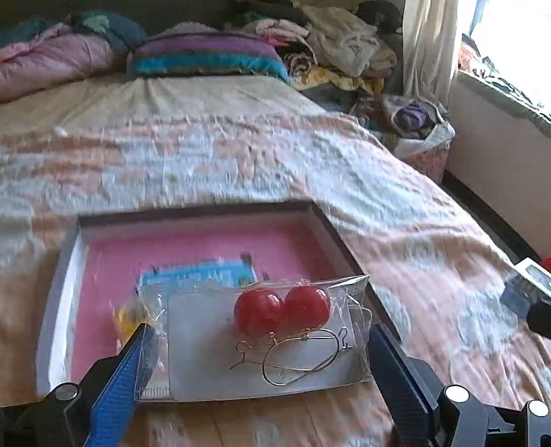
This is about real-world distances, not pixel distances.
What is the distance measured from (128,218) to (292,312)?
30.5cm

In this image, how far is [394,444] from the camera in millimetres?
209

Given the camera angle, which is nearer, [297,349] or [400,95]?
[297,349]

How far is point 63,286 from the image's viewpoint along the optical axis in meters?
0.257

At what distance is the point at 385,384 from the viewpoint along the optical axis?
0.088 m

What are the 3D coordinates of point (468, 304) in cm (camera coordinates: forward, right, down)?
(34.8, 25.4, 10.0)

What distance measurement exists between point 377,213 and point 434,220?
0.106 metres

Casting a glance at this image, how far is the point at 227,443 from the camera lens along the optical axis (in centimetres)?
19.5

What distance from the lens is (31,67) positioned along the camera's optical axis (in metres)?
0.789

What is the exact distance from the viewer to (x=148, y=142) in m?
0.559

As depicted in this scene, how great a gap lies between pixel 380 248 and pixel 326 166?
241mm

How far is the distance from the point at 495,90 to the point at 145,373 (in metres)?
1.885

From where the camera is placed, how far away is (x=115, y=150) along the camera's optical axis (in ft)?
1.695

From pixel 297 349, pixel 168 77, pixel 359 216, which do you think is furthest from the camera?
pixel 168 77

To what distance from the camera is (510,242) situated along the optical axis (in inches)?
54.48

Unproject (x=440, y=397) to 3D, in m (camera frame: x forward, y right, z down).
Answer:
(0.067, 0.045, 0.045)

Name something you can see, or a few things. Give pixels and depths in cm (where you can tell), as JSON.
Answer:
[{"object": "clear packet", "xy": [261, 338]}, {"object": "pink-lined tray", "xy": [204, 240], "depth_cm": 37.1}]

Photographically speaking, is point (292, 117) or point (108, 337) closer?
point (108, 337)
